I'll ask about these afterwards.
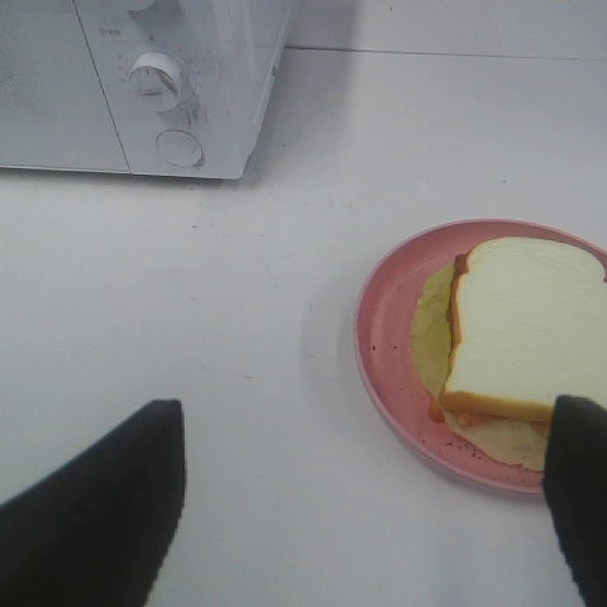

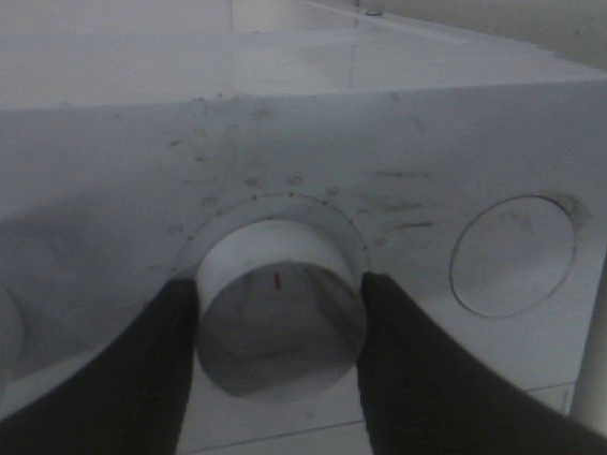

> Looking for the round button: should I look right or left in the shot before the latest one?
left
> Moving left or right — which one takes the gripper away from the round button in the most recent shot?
left
